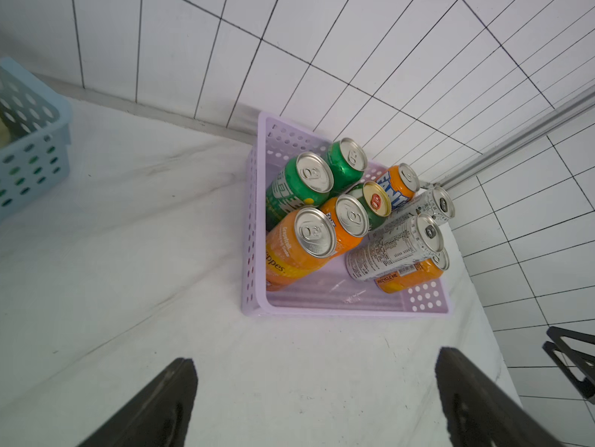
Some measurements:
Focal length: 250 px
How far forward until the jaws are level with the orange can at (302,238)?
15.9 cm

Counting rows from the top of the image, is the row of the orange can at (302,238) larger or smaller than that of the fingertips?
Smaller

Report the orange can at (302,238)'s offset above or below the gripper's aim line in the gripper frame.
4.1 cm down

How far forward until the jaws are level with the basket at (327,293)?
23.7 cm

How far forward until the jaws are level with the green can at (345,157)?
28.9 cm

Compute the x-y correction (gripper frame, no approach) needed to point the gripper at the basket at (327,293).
4.1 cm right and 17.7 cm down

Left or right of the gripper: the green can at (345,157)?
Right

